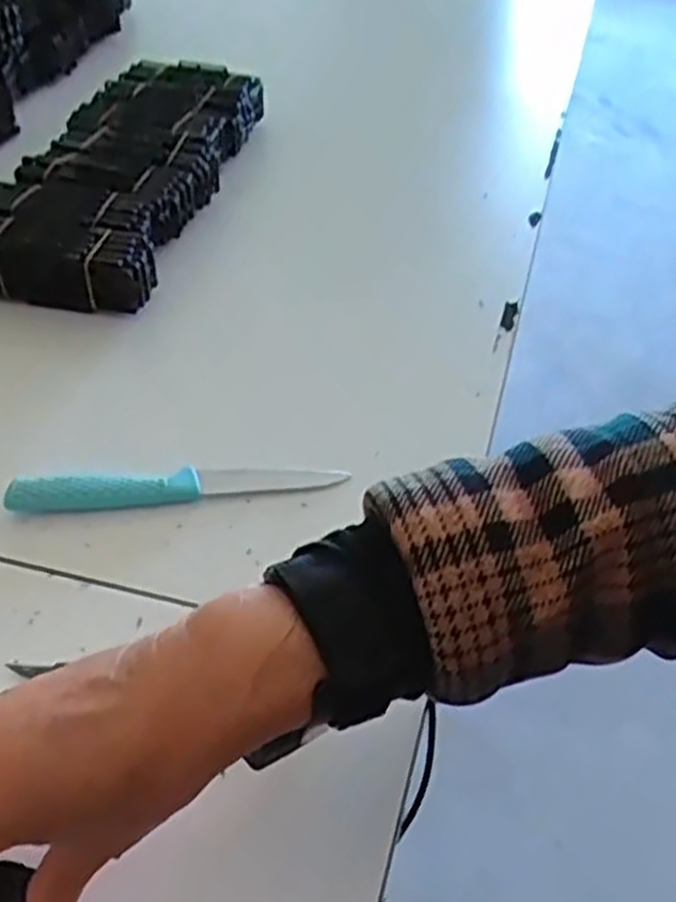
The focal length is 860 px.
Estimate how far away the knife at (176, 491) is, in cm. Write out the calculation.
Opposite edges: (3, 498), (350, 475)
True size across the view: about 19.2 cm
Size in the image = sqrt((350 - 3)^2 + (498 - 475)^2) = 348 px
Distance from the camera = focal length * true size / size in the image = 860 * 19.2 / 348 = 47.4 cm
